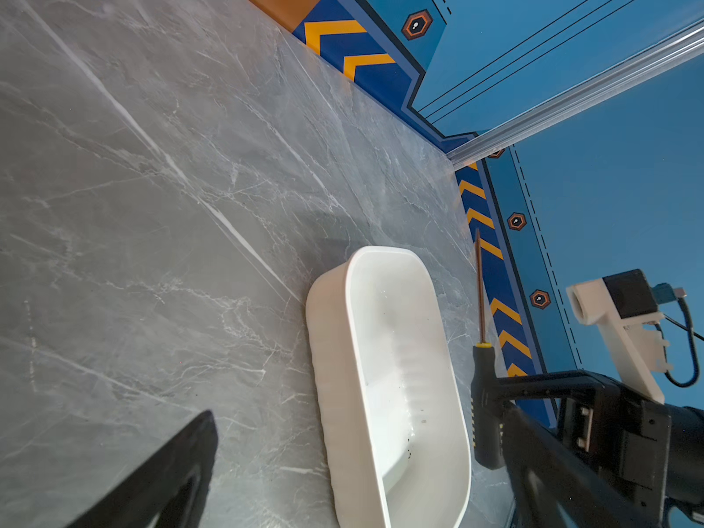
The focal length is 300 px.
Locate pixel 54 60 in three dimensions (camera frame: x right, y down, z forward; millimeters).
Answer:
(-177, -113, 182)

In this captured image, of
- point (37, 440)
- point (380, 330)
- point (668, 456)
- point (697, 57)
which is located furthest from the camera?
point (697, 57)

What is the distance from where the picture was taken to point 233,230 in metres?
0.245

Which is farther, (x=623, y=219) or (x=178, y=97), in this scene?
(x=623, y=219)

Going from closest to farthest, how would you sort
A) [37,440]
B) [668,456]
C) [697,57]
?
[37,440], [668,456], [697,57]

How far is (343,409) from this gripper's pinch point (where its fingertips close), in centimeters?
15.0

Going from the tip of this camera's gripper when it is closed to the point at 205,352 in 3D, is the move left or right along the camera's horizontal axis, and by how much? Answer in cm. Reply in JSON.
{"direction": "left", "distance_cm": 10.2}

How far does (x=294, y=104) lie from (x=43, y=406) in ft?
1.037

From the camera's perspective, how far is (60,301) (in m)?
0.159

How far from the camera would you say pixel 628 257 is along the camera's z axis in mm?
638

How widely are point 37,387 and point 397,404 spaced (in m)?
0.305

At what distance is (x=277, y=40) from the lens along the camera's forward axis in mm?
348

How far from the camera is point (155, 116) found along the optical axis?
0.717 ft

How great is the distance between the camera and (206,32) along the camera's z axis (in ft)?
0.895

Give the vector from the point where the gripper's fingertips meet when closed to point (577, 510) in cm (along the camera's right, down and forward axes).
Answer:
(4.8, 0.2, -3.0)

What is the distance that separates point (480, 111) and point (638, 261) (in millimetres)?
472

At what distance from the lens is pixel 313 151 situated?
34.9 centimetres

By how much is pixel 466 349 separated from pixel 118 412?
1.723ft

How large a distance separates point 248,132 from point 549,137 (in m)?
0.775

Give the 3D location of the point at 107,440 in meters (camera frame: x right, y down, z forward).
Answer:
(-0.126, 0.085, 0.160)

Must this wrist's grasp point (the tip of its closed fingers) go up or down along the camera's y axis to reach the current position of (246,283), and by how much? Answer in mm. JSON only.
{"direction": "up", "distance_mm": 35}

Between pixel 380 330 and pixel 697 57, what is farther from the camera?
pixel 697 57

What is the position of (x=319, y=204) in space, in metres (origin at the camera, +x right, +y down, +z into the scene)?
(-0.036, -0.063, 0.334)

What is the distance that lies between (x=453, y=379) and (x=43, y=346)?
331mm

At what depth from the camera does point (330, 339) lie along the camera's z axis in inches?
9.62

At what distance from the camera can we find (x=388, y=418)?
331 millimetres

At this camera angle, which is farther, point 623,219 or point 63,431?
point 623,219
